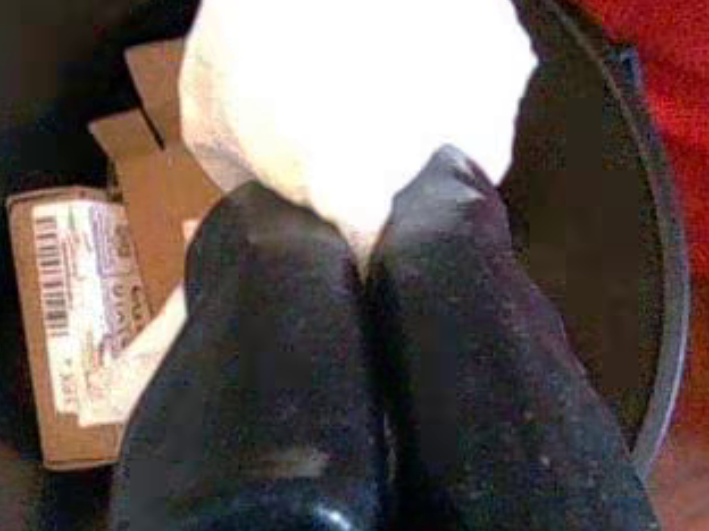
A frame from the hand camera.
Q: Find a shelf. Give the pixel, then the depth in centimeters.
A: No shelf in this image.
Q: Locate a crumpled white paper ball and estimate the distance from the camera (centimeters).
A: (355, 44), 8 cm
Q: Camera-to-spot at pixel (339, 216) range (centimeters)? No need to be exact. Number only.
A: 7
